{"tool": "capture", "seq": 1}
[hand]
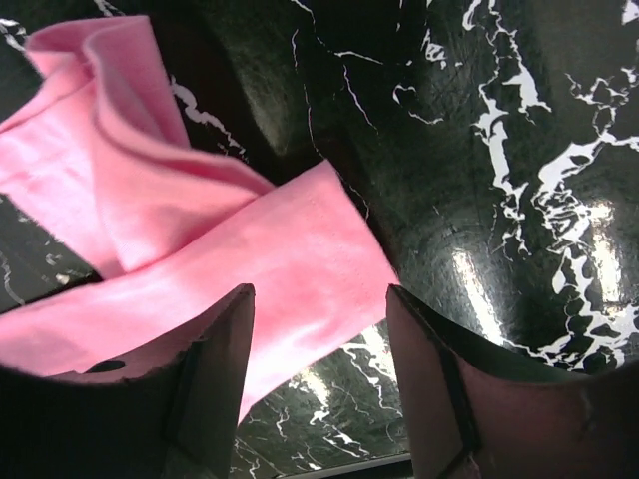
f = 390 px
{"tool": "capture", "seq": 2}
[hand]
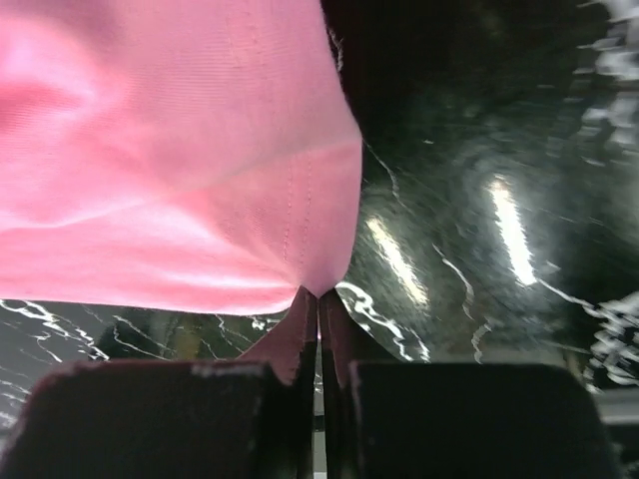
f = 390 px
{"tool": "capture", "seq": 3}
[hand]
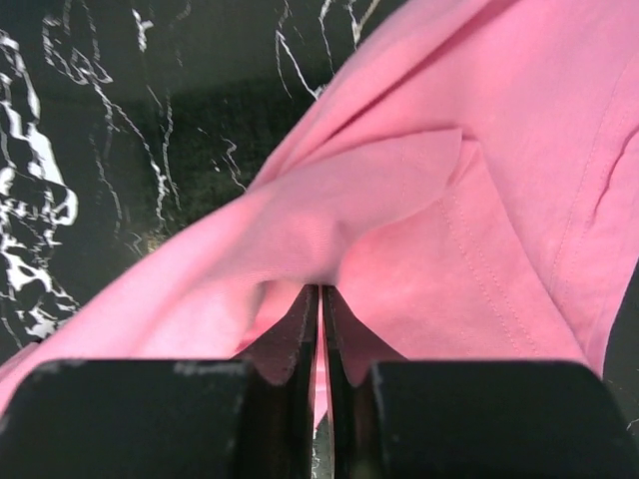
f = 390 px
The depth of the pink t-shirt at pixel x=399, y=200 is 15.5cm.
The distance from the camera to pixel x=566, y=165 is 15.3cm.
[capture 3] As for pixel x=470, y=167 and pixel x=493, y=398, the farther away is pixel x=470, y=167.
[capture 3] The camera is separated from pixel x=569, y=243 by 16.0cm.
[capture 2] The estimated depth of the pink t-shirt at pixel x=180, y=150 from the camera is 12.0cm.
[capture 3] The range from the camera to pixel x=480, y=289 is 16.8cm.
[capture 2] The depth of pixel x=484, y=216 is 13.0cm.
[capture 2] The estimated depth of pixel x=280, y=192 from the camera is 12.7cm.
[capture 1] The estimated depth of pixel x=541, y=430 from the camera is 5.2cm.
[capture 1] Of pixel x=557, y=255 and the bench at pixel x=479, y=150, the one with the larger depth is pixel x=557, y=255.
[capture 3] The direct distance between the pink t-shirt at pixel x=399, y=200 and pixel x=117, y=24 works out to 14.7cm.
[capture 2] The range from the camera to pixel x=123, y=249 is 15.5cm.
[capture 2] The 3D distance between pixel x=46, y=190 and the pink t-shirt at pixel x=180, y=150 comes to 5.4cm.
